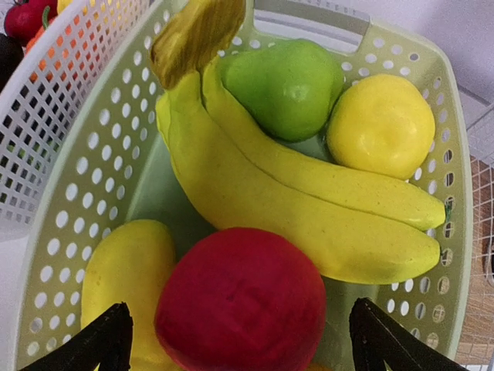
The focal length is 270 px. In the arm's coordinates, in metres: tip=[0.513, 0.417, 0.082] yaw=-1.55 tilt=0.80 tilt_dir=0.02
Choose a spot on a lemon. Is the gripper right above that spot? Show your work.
Lemon: at (382, 124)
Going straight down, the gripper lands at: (239, 321)
Offset right in the image ≈ 0.082 m
Offset up in the image ≈ 0.095 m
Image right, in the arm's axes = (cos(yaw), sin(yaw)) = (cos(-1.55), sin(-1.55)) = (0.021, -1.000)
Image up, in the arm's axes = (-sin(yaw), cos(yaw)) = (1.000, 0.021)
Move = offset right · image right + offset up · image up = 0.082 · (0.021, -1.000) + 0.095 · (1.000, 0.021) = (0.097, -0.080) m
Goal = tip + move = (0.513, 0.417) + (0.097, -0.080) = (0.610, 0.337) m
Distance to move = √(0.097² + (-0.080)²) = 0.126 m
Lined up (within 0.02 m)? 0.126 ≥ 0.02, so no
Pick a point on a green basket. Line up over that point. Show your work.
Green basket: at (455, 162)
Going straight down, the gripper lands at: (239, 321)
Offset right in the image ≈ 0.123 m
Offset up in the image ≈ 0.068 m
Image right, in the arm's axes = (cos(yaw), sin(yaw)) = (cos(-1.55), sin(-1.55)) = (0.021, -1.000)
Image up, in the arm's axes = (-sin(yaw), cos(yaw)) = (1.000, 0.021)
Move = offset right · image right + offset up · image up = 0.123 · (0.021, -1.000) + 0.068 · (1.000, 0.021) = (0.071, -0.122) m
Goal = tip + move = (0.513, 0.417) + (0.071, -0.122) = (0.584, 0.295) m
Distance to move = √(0.071² + (-0.122)²) = 0.141 m
Lined up to begin with (within 0.02 m)? 0.141 ≥ 0.02, so no
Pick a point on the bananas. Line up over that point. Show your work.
Bananas: at (309, 201)
Going straight down, the gripper lands at: (239, 321)
Offset right in the image ≈ 0.035 m
Offset up in the image ≈ 0.054 m
Image right, in the arm's axes = (cos(yaw), sin(yaw)) = (cos(-1.55), sin(-1.55)) = (0.021, -1.000)
Image up, in the arm's axes = (-sin(yaw), cos(yaw)) = (1.000, 0.021)
Move = offset right · image right + offset up · image up = 0.035 · (0.021, -1.000) + 0.054 · (1.000, 0.021) = (0.055, -0.034) m
Goal = tip + move = (0.513, 0.417) + (0.055, -0.034) = (0.568, 0.383) m
Distance to move = √(0.055² + (-0.034)²) = 0.065 m
Lined up to begin with (within 0.02 m)? 0.065 ≥ 0.02, so no
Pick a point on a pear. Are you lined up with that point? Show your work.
Pear: at (289, 86)
Going straight down, the gripper lands at: (239, 321)
Offset right in the image ≈ 0.031 m
Offset up in the image ≈ 0.121 m
Image right, in the arm's axes = (cos(yaw), sin(yaw)) = (cos(-1.55), sin(-1.55)) = (0.021, -1.000)
Image up, in the arm's axes = (-sin(yaw), cos(yaw)) = (1.000, 0.021)
Move = offset right · image right + offset up · image up = 0.031 · (0.021, -1.000) + 0.121 · (1.000, 0.021) = (0.122, -0.028) m
Goal = tip + move = (0.513, 0.417) + (0.122, -0.028) = (0.635, 0.389) m
Distance to move = √(0.122² + (-0.028)²) = 0.125 m
Lined up (within 0.02 m)? 0.125 ≥ 0.02, so no
